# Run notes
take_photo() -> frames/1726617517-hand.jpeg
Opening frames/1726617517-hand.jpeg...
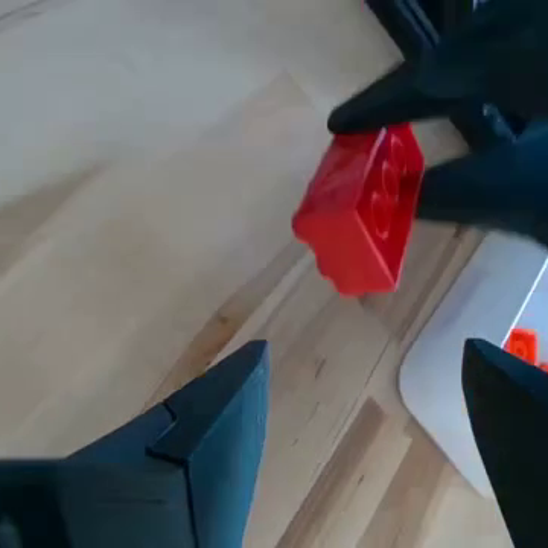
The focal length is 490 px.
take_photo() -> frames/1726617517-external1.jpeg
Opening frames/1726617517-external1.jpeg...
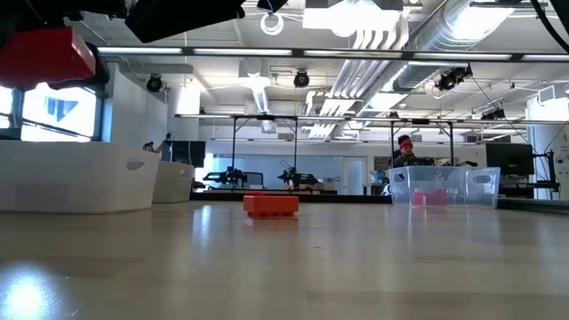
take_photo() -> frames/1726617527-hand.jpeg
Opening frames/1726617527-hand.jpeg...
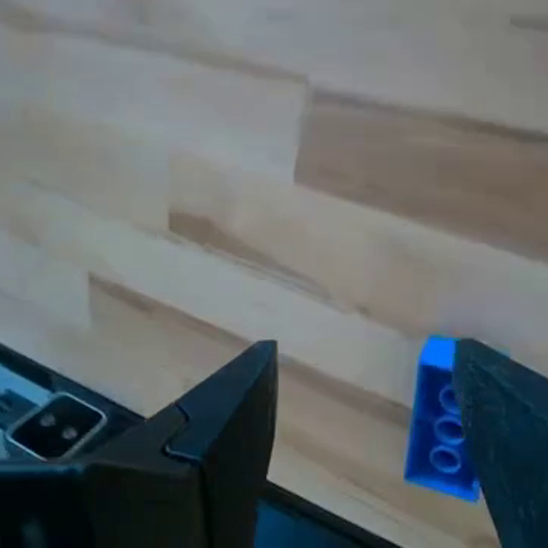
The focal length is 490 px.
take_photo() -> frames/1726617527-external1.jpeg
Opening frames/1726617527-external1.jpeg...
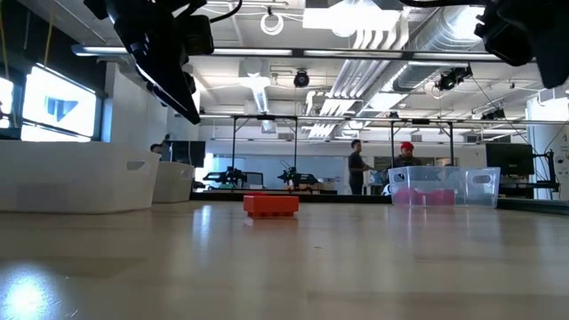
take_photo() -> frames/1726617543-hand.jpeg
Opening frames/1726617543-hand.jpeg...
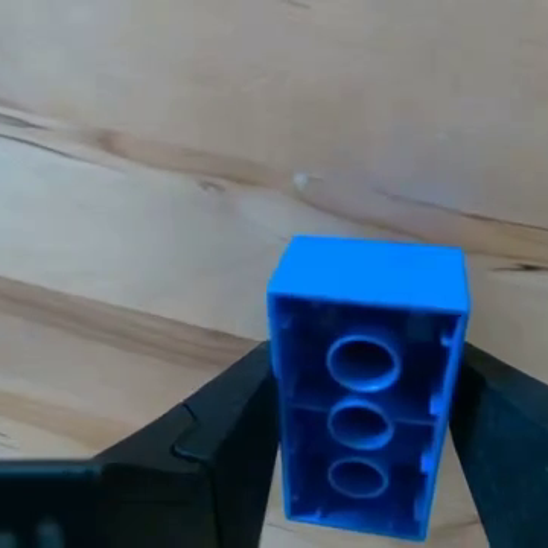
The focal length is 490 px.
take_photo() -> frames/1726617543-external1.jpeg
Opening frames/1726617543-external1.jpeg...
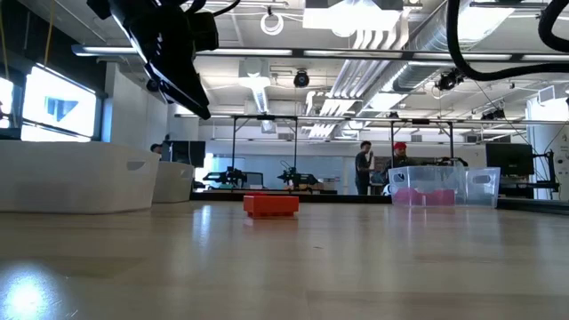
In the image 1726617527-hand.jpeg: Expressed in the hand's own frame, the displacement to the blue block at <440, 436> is 3.7 cm right, 7.8 cm down and 7.1 cm forward.
